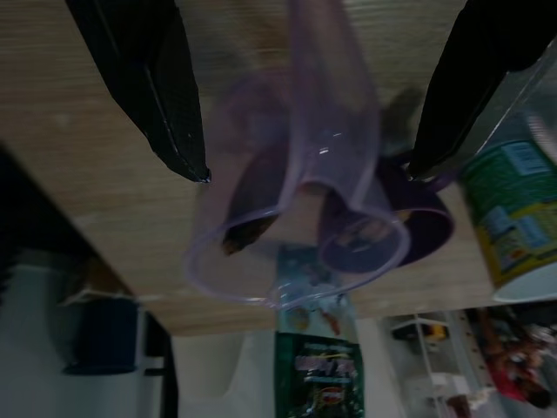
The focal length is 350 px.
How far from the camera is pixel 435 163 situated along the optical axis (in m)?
0.090

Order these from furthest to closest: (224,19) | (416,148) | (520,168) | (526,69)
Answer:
1. (520,168)
2. (224,19)
3. (416,148)
4. (526,69)

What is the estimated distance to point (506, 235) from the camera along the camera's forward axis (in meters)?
0.221

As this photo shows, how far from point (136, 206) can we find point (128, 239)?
58 mm

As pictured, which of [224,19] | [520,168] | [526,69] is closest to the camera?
[526,69]

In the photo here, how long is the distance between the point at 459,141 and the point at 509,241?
0.178 metres

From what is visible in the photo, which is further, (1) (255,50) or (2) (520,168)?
(2) (520,168)

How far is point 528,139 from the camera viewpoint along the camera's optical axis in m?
0.245

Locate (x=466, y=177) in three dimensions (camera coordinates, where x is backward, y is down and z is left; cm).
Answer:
(-26.2, -3.0, -14.3)

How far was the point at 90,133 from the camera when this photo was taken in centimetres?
20.4

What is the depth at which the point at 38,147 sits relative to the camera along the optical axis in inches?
8.27

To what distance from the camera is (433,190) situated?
0.222m

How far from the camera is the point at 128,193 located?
267 mm

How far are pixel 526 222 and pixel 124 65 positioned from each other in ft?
0.785

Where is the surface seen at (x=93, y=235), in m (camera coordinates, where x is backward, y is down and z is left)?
(-0.312, 0.018, 0.168)

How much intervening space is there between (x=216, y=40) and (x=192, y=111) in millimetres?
91

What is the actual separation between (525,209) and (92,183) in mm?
295

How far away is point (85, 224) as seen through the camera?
0.296m

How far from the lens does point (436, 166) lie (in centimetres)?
9.1

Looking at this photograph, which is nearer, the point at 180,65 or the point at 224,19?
the point at 180,65

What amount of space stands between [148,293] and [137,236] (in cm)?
15.3

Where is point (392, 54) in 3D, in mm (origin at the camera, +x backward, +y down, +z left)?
(-177, -83, -59)

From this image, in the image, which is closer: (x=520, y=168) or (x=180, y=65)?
(x=180, y=65)
